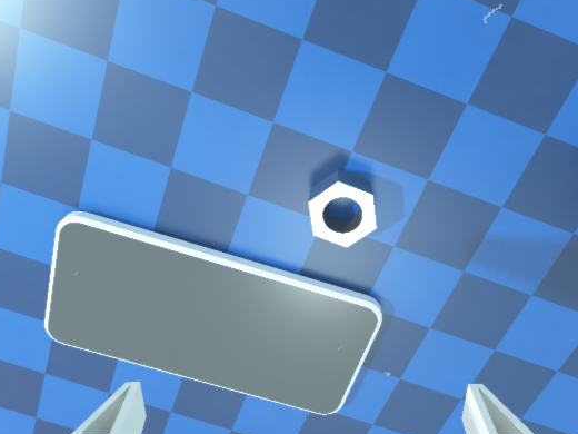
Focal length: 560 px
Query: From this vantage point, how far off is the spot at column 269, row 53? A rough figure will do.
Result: It's 8 inches away.
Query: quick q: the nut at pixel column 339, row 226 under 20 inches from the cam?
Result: Yes
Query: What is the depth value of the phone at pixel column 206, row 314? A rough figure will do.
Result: 10 inches, roughly.
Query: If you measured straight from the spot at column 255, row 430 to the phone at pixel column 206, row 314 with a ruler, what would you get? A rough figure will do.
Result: About 3 inches.
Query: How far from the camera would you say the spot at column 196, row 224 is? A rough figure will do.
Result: It's 10 inches away.
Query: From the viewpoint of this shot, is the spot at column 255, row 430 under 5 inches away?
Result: No
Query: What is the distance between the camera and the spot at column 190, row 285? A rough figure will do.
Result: 10 inches.
